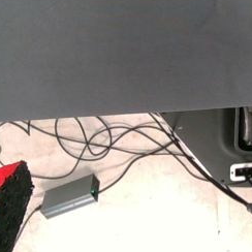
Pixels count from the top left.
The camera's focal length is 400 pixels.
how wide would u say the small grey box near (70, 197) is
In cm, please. Approx. 9.3cm
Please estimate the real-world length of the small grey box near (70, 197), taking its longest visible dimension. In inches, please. Approx. 8.7in
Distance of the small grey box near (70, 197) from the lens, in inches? Approx. 55.0in
